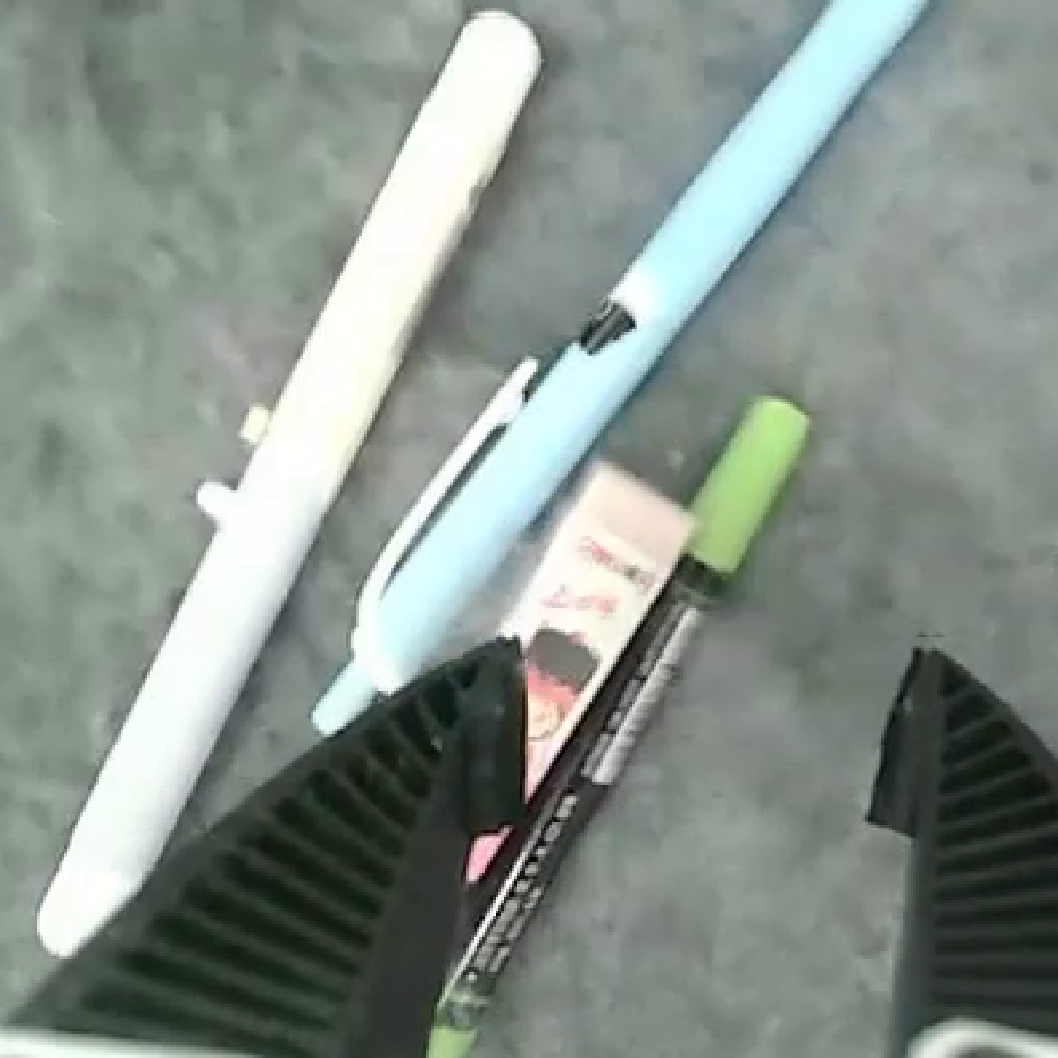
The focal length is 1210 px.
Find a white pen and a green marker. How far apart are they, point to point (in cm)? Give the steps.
White pen: pixel (266, 520), depth ≈ 16.5 cm
Green marker: pixel (748, 475), depth ≈ 17.2 cm
Gap in the image plane ≈ 6.7 cm
Depth gap = 17.2 - 16.5 = 0.7 cm
Straight-line distance = √(gap in the image plane² + depth gap²) = √(6.7² + 0.7²) = 6.7 cm
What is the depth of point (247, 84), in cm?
16.6
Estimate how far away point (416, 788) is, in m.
0.11
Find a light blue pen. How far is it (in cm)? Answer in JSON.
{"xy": [558, 408], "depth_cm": 16.4}
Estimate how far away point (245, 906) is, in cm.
9.1
